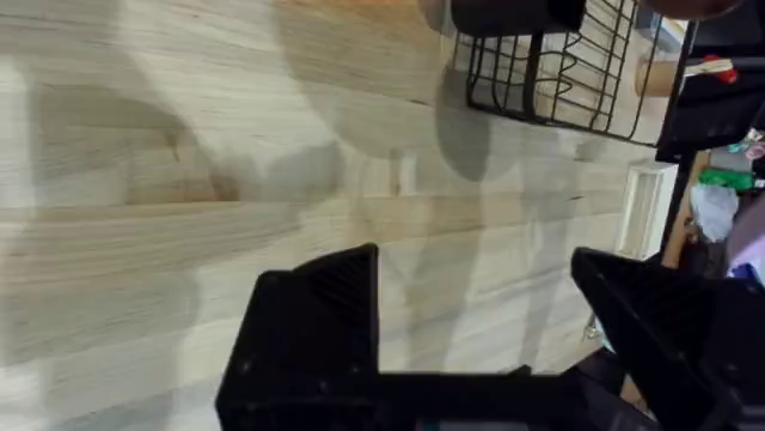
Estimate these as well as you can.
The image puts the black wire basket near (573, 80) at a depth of 60.3 centimeters.
